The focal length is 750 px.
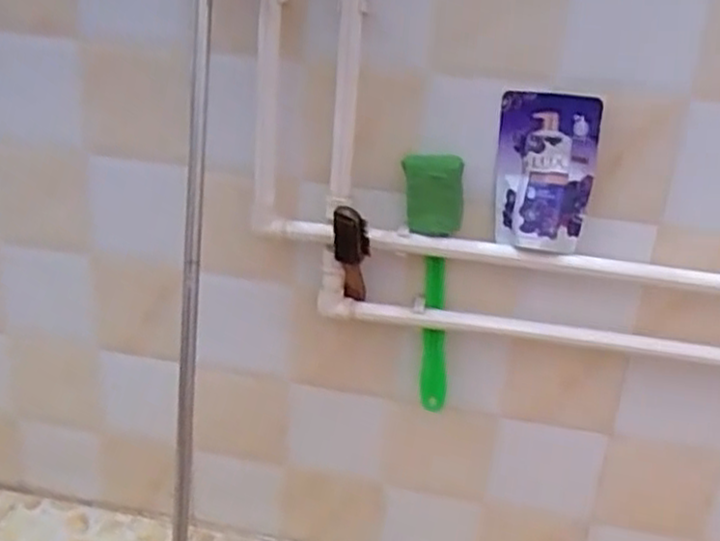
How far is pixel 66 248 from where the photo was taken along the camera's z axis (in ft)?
3.380

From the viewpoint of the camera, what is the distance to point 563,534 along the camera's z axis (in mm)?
1034

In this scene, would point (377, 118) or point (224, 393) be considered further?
point (224, 393)

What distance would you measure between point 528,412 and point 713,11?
0.570m

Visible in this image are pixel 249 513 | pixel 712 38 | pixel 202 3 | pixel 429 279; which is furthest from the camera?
pixel 249 513

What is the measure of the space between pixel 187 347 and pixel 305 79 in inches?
13.56

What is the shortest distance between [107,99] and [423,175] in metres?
0.402

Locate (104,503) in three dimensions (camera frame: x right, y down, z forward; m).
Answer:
(-0.390, 0.356, 1.142)

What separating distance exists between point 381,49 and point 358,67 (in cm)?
3.3

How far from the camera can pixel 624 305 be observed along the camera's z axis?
902mm

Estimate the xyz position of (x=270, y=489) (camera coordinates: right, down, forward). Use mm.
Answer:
(-135, 330, 1127)

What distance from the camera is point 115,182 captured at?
97.8 cm

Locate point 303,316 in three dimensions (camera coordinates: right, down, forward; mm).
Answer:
(-74, 60, 976)

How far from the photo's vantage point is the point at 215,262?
3.178 feet

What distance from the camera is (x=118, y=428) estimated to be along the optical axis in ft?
3.608

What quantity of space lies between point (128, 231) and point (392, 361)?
395mm

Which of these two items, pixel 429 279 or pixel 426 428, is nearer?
pixel 429 279

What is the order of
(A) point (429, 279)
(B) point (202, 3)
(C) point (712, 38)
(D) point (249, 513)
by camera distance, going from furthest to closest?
(D) point (249, 513) → (C) point (712, 38) → (A) point (429, 279) → (B) point (202, 3)

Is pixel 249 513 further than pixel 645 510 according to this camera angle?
Yes

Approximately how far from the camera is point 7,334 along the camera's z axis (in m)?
1.069

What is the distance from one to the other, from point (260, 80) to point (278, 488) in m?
0.605

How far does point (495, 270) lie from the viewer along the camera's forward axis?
0.907 metres

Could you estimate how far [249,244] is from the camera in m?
0.944
